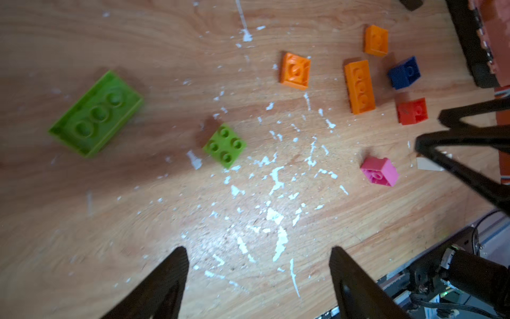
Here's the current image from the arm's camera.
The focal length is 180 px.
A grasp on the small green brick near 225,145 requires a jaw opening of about 32 mm.
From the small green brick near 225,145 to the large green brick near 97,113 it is 109 mm.
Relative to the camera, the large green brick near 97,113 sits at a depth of 150 mm.
